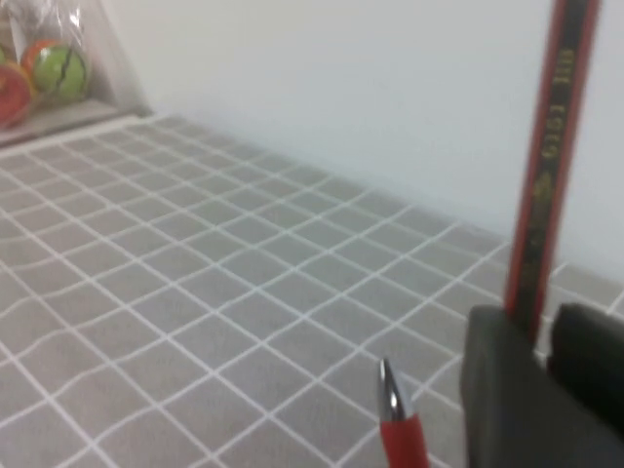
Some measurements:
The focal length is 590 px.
Operator: Depth to the spot at pixel [476, 22], please. Give it in centimeters. No need to be exact. Just the number.
Robot: 41
Operator: Depth check: which is nearer the camera, the spot at pixel [621, 214] or the spot at pixel [426, 44]?
Robot: spot at pixel [621, 214]
Operator: How far is the spot at pixel [426, 44] to the spot at pixel [313, 309] in centimeters? No need to be exact. Just the number.
Robot: 22
Operator: Does the spot at pixel [450, 334] or the spot at pixel [261, 430] sit farther from the camera?
Robot: spot at pixel [450, 334]
Operator: Not the pixel distance, the real one: how far is the spot at pixel [522, 142] from the spot at pixel [621, 214] in centimeters? No need to be exact. Just the number.
Robot: 8
Operator: Depth to the spot at pixel [313, 309], please. Give it in centimeters. No need to be exact. Just the number.
Robot: 39
Operator: Depth estimate for the spot at pixel [522, 142], please. Give it in centimeters. No need to be exact. Just the number.
Robot: 43
